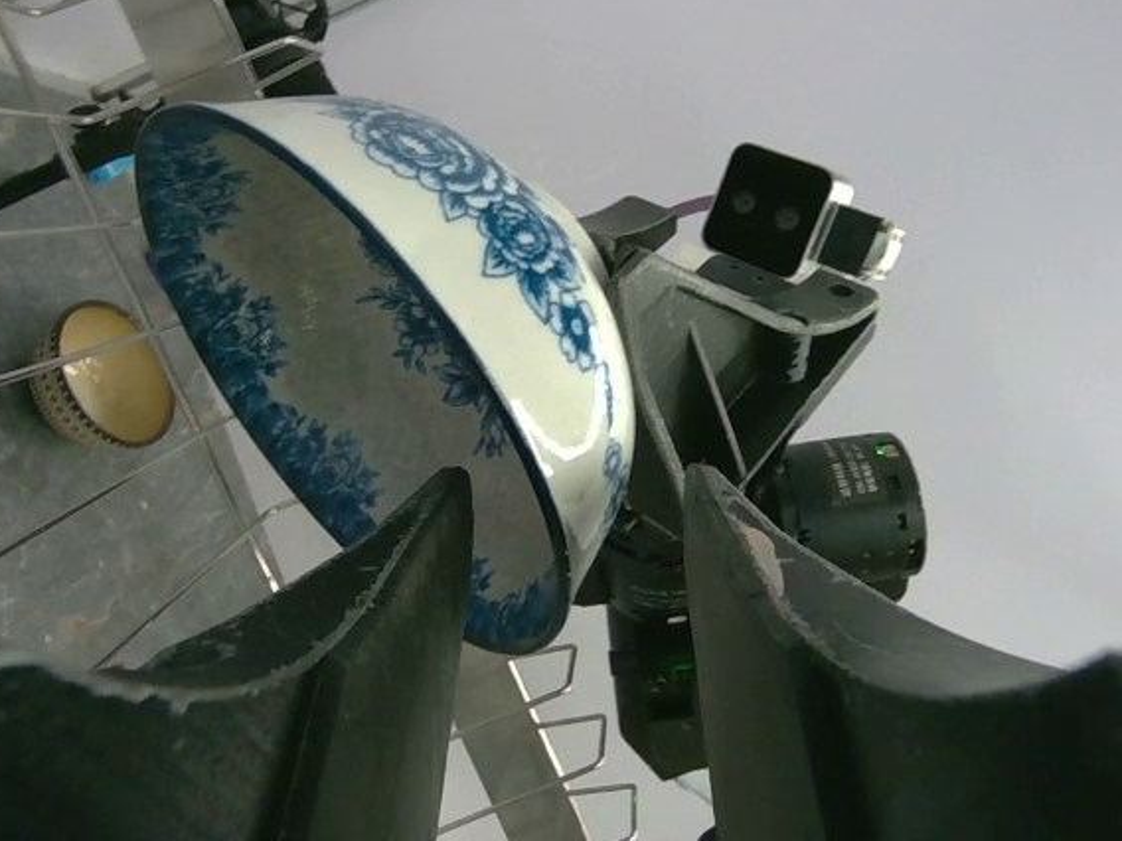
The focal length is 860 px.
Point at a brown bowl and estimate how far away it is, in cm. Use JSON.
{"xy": [107, 395], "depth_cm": 59.9}
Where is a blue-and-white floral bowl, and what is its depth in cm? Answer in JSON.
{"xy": [400, 269], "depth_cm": 11.4}
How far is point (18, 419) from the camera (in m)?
0.59
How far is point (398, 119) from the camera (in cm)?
13.5
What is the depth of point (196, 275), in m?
0.19
